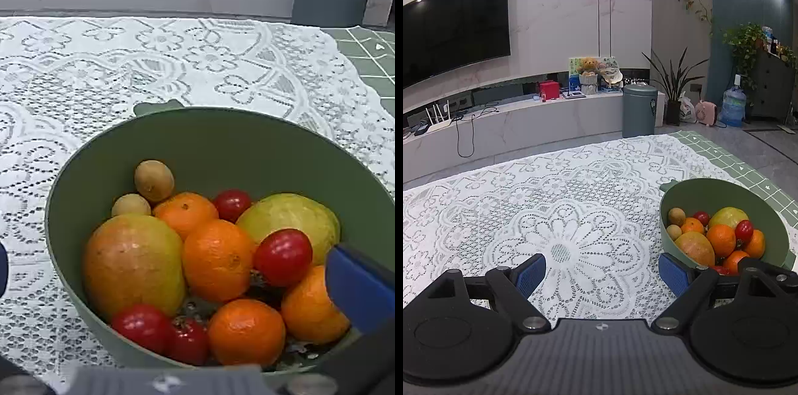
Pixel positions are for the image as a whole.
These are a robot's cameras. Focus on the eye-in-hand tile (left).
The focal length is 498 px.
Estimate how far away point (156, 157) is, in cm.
33.2
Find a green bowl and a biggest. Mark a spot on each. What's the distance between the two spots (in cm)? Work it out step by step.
Green bowl: pixel (368, 186), depth ≈ 28.8 cm
Biggest: pixel (133, 264), depth ≈ 25.8 cm
Difference in the image plane ≈ 14.7 cm
Depth difference = 28.8 - 25.8 = 3.0 cm
Total distance = √(difference in the image plane² + depth difference²) = √(14.7² + 3.0²) = 15.0 cm
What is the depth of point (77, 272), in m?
0.262
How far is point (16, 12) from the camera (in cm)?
167.1
